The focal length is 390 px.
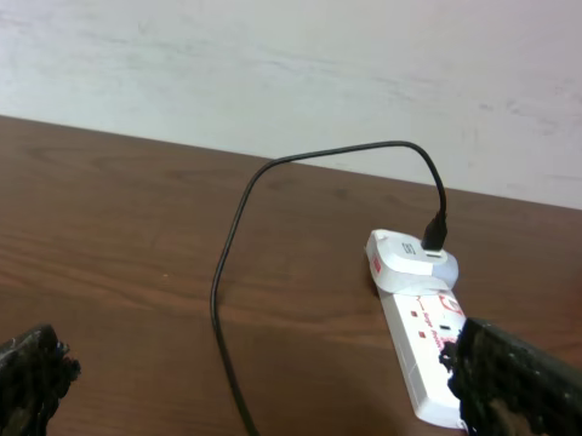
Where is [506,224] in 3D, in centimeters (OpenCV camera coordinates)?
(29.7, 0.9, 57.7)

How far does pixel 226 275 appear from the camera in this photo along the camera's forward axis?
0.37 meters

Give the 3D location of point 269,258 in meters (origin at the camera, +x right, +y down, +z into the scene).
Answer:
(-0.023, 0.042, 0.404)

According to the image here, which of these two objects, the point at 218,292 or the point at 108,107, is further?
the point at 108,107

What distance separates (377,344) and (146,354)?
0.19 meters

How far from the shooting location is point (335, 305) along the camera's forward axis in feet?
1.20

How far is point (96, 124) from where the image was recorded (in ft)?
1.93

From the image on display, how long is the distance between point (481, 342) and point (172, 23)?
0.56 meters

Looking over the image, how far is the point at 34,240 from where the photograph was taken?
354 mm

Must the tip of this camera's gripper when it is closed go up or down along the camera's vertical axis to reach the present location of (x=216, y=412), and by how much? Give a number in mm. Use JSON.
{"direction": "down", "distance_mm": 93}

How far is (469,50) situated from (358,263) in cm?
34.3

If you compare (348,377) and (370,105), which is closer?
(348,377)

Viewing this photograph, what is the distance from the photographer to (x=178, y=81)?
55.8cm

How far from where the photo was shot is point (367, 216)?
0.52m

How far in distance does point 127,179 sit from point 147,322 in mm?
243

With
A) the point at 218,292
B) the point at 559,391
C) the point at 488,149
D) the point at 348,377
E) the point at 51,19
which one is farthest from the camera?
the point at 488,149

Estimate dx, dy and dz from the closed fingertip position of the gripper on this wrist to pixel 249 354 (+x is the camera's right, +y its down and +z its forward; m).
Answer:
(-0.022, 0.069, 0.203)

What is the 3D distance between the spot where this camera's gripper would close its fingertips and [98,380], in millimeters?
212

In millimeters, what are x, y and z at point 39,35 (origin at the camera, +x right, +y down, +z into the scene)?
(-355, -259, 517)

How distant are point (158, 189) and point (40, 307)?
21.7 cm

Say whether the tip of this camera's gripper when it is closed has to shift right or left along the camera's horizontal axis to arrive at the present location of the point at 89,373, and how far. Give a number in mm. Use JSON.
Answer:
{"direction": "left", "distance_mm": 128}

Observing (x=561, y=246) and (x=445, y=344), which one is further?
(x=561, y=246)

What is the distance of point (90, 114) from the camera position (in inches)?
22.78

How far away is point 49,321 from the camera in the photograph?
0.28 metres

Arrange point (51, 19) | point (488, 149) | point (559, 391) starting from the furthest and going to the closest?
point (488, 149), point (51, 19), point (559, 391)

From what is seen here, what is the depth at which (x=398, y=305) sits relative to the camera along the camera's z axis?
34.7 centimetres

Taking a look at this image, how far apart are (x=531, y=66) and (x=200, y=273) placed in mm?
523
